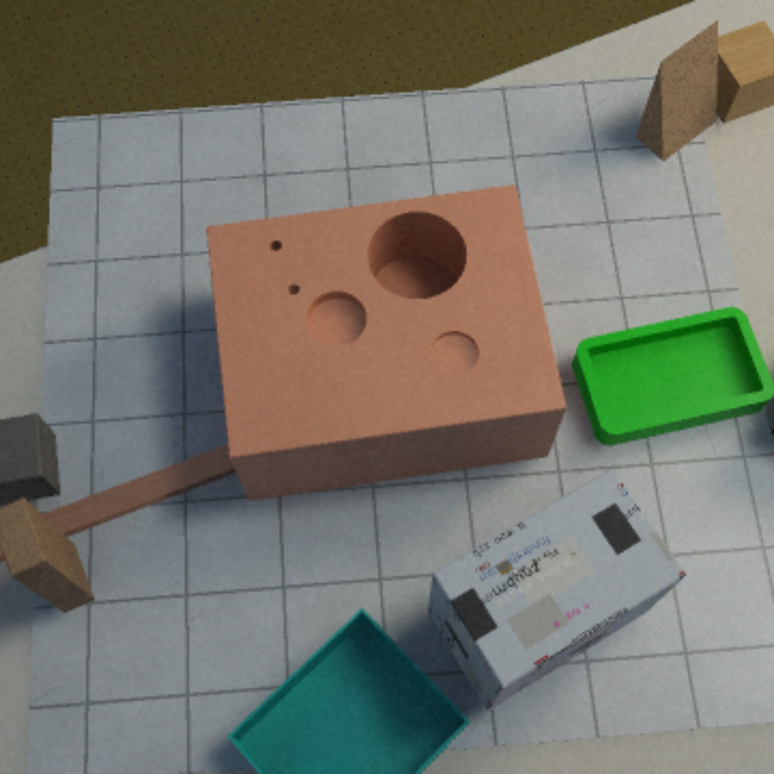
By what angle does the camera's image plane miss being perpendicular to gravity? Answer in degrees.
22
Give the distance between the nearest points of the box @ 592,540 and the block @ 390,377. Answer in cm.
4.2
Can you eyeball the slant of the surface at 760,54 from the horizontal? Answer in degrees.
0
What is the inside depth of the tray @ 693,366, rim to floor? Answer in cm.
1.4
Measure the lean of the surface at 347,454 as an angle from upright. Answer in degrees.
0
